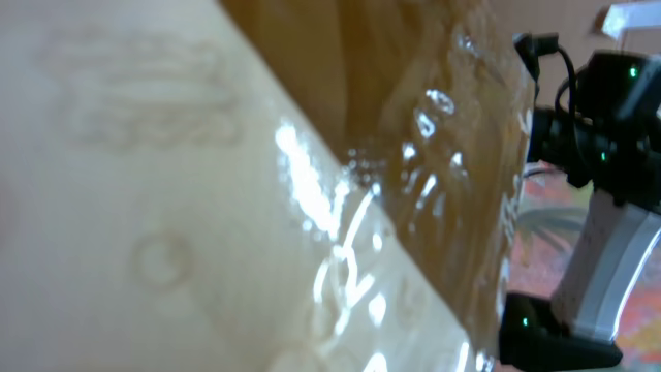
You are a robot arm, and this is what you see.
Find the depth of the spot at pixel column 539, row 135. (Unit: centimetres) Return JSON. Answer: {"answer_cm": 36.6}
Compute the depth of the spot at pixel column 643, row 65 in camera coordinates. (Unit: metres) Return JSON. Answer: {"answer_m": 0.336}
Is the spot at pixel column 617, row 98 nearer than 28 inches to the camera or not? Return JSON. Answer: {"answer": true}
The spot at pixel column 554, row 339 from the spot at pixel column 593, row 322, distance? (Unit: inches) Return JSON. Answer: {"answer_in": 2.0}
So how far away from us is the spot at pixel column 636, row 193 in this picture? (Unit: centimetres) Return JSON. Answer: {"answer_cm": 35.8}
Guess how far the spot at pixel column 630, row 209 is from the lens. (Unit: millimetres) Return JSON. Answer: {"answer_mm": 366}
